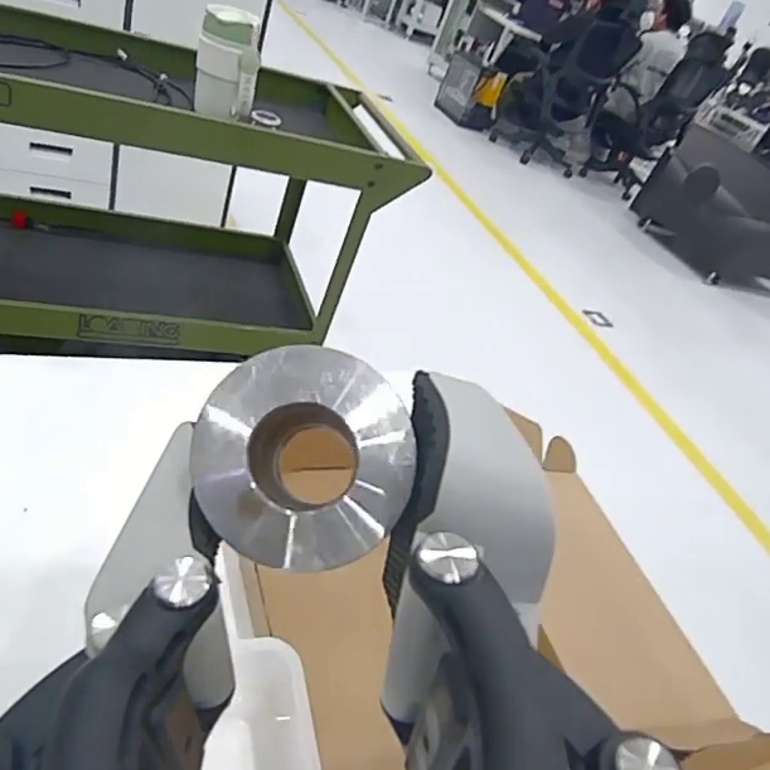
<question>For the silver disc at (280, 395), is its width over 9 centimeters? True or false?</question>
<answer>False.</answer>
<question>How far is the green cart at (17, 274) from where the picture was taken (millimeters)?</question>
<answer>Approx. 990 millimeters.</answer>
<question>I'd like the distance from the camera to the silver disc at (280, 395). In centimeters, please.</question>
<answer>Approx. 10.8 centimeters.</answer>
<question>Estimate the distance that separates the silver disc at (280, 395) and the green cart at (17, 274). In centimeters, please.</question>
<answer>Approx. 105.1 centimeters.</answer>
